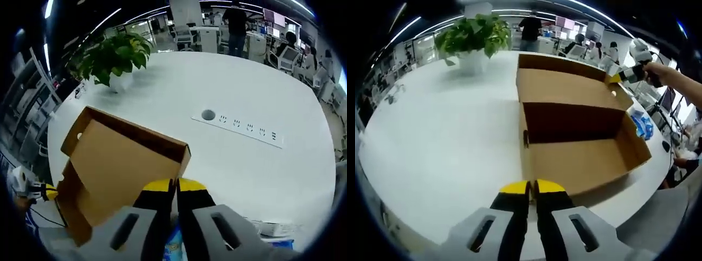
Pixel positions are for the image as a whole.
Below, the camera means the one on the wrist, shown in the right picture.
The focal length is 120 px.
1. Given the potted plant at [476, 38] and the white table at [447, 141], return the one farther from the camera.
The potted plant.
2. I want to know how far the brown cardboard shoe box at [583, 163] is from the camera. Give it in millimeters. No need to be exact. Say it as you would aloud.
Two hundred fifteen millimetres.
3. The spot at pixel [504, 174] — depth? Give it in millimeters. No need to be exact. Say it as you would aloud.
One hundred ninety-five millimetres.
